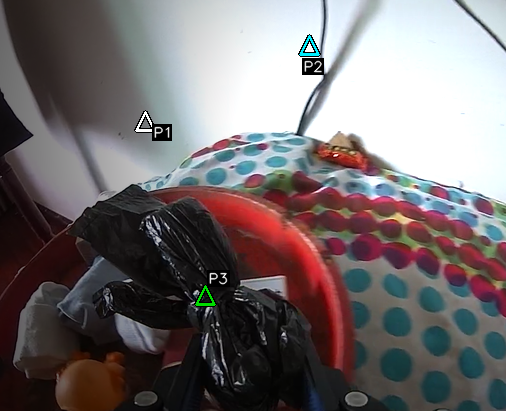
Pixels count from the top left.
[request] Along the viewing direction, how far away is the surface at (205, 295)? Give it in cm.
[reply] 11.2
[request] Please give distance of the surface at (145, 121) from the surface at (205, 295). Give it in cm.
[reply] 54.5
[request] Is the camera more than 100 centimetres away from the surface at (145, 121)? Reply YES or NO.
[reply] NO.
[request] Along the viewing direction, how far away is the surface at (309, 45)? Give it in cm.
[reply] 32.8
